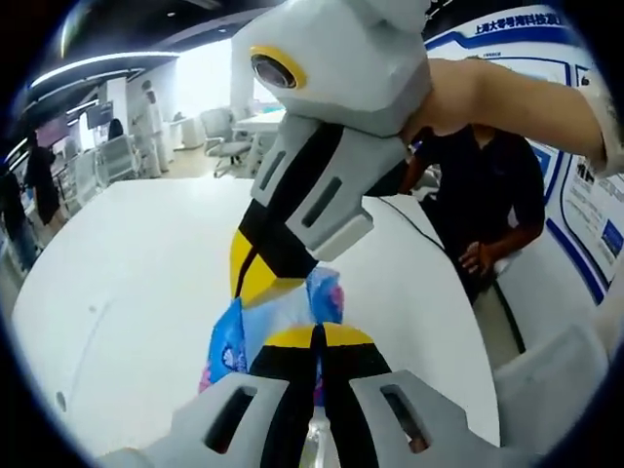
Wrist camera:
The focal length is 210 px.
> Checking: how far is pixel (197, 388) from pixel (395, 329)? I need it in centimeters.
Approx. 23.8 centimeters.
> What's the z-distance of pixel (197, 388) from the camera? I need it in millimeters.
Approx. 136 millimeters.
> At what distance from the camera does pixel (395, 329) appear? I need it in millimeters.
Approx. 220 millimeters.
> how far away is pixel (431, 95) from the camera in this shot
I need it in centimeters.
Approx. 8.0 centimeters.
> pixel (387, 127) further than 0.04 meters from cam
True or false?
True.
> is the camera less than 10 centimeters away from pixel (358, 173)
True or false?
True.
